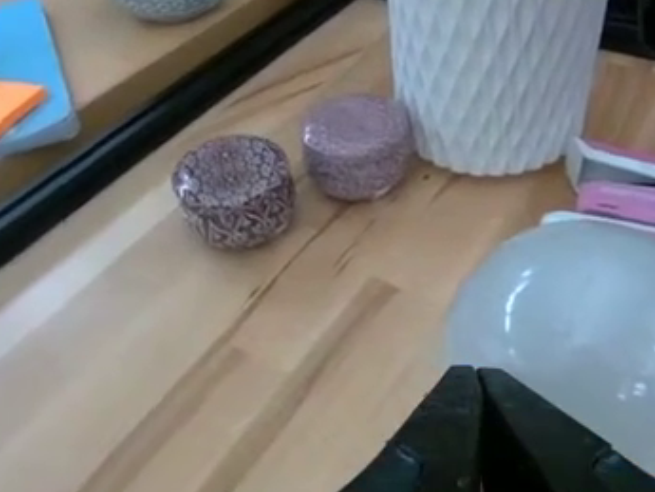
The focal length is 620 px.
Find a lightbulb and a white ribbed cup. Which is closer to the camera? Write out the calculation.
Lightbulb: pixel (589, 312), depth ≈ 12.1 cm
White ribbed cup: pixel (496, 25), depth ≈ 29.4 cm
Comparison: 12.1 < 29.4
Closer to the camera: lightbulb
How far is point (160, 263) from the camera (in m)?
0.335
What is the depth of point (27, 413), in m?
0.276
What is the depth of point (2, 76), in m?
0.440
